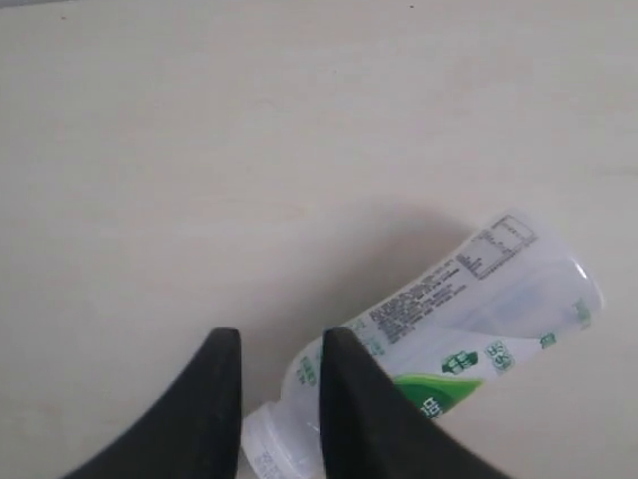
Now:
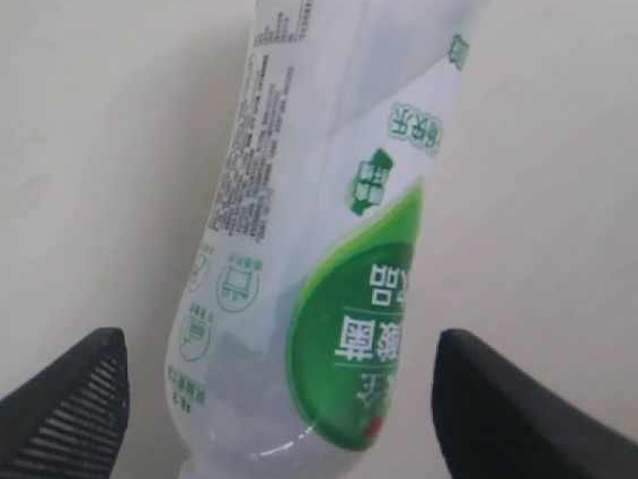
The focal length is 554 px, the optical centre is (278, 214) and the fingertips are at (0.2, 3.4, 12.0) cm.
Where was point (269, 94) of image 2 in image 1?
[446, 287]
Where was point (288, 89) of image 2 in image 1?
[456, 293]
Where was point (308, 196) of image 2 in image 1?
[427, 344]
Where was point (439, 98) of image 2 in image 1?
[521, 353]
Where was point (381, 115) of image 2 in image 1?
[487, 339]
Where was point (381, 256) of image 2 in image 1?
[438, 396]
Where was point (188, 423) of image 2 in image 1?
[294, 387]
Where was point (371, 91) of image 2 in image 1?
[487, 325]
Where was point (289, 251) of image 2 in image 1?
[399, 359]
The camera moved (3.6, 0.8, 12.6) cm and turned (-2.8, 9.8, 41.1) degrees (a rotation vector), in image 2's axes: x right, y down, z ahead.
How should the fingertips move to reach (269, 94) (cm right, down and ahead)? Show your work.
Same point in image 1: (446, 287)
Lens distortion: small
Without the rotation = (446, 287) rotated by (2.8, -9.8, -41.1) degrees = (351, 168)
Disparity in x = 351 - 269 = 82 px
Pixels from centre = 351 - 278 = 73 px
Depth = (focal length * move right - pixels from centre * move ahead) / disparity = (554 * 3.6 - 73 * 12.6) / 82 = (1994.4 - 919.8) / 82 = 1074.6 / 82 = 13.1 cm
Right of the camera = (x - centre x) * depth / focal length = (269 - 278) * 13.1 / 554 = -0.2 cm
Down from the camera = (y - centre y) * depth / focal length = (94 - 214) * 13.1 / 554 = -2.8 cm
From the fingertips = (right, down, depth) - fingertips = (-0.2, -2.8, 13.1) - (0.2, 3.4, 12.0) = (-0.4, -6.2, 1.1) cm
Would closing now pinch that exact spot? no
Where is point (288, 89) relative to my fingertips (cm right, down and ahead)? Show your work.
Same point in image 1: (456, 293)
Lens distortion: small
Without the rotation = (456, 293) rotated by (2.8, -9.8, -41.1) degrees = (362, 166)
Disparity in y = 166 - 89 = 77 px
Pixels from centre = 166 - 214 = -48 px
Depth = (focal length * move down - pixels from centre * move ahead) / disparity = (554 * 0.8 - (-48) * 12.6) / 77 = (443.2 - (-604.8)) / 77 = 1048 / 77 = 13.6 cm
Right of the camera = (x - centre x) * depth / focal length = (288 - 278) * 13.6 / 554 = 0.2 cm
Down from the camera = (y - centre y) * depth / focal length = (89 - 214) * 13.6 / 554 = -3.1 cm
From the fingertips = (right, down, depth) - fingertips = (0.2, -3.1, 13.6) - (0.2, 3.4, 12.0) = (0.0, -6.5, 1.6) cm
Would closing now pinch that exact spot? no
